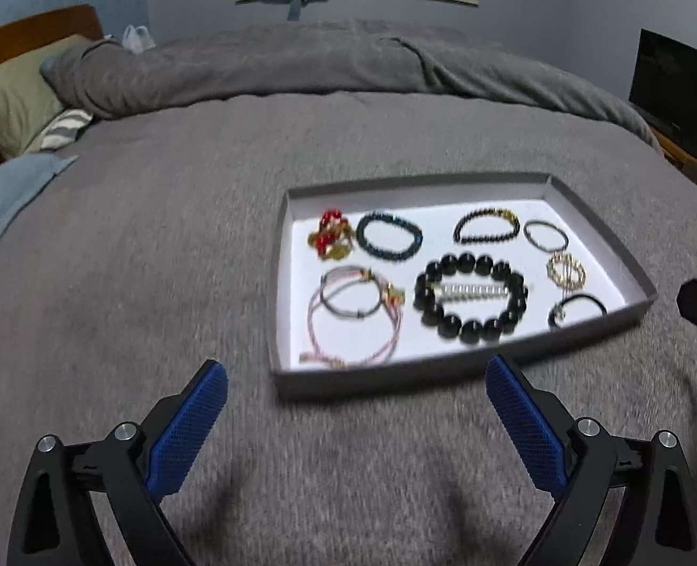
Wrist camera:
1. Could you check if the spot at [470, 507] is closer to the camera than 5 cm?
no
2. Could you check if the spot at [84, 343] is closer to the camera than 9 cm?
no
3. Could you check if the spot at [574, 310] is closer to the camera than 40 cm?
yes
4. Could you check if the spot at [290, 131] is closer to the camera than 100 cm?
yes
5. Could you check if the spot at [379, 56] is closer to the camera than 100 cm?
yes
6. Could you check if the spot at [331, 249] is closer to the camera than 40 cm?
yes
